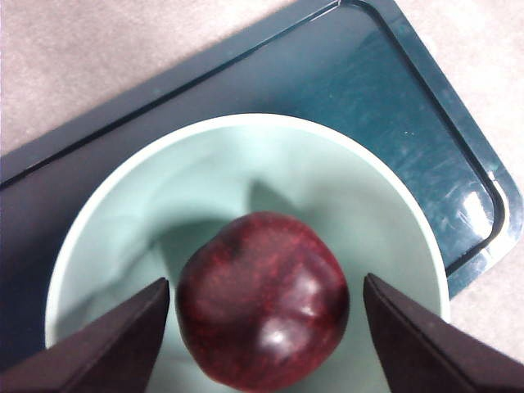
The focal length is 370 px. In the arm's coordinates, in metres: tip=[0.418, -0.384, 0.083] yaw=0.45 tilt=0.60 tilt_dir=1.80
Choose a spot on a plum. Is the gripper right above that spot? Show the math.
Plum: at (262, 300)
Where the gripper would land: (271, 286)
Gap right in the picture ≈ -0.004 m
Gap up in the picture ≈ -0.005 m
Picture right, in the arm's axes = (cos(yaw), sin(yaw)) = (cos(0.45), sin(0.45)) = (0.900, 0.435)
Picture up, in the arm's axes = (-sin(yaw), cos(yaw)) = (-0.435, 0.900)
Move = gap right · picture right + gap up · picture up = -0.004 · (0.900, 0.435) + (-0.005) · (-0.435, 0.900) = (-0.001, -0.006) m
Target = tip + move = (0.418, -0.384) + (-0.001, -0.006) = (0.417, -0.390) m
Length of the move = √((-0.001)² + (-0.006)²) = 0.006 m
Lined up (within 0.02 m)? 0.006 < 0.02, so yes
